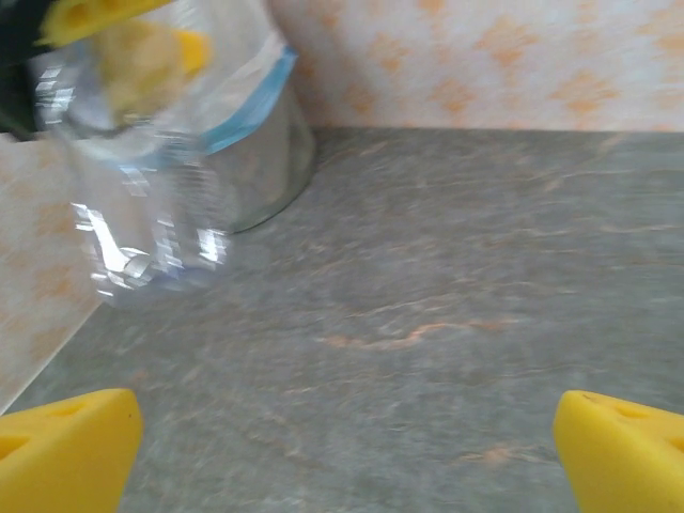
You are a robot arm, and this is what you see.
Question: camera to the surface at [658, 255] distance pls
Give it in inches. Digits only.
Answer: 12.8

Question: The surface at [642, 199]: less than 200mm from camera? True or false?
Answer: false

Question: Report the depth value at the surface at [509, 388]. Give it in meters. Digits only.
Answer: 0.306

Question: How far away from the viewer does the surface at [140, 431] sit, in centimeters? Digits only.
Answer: 9.5

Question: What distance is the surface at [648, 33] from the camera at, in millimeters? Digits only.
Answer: 351

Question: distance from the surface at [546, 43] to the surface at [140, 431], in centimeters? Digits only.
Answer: 45.8

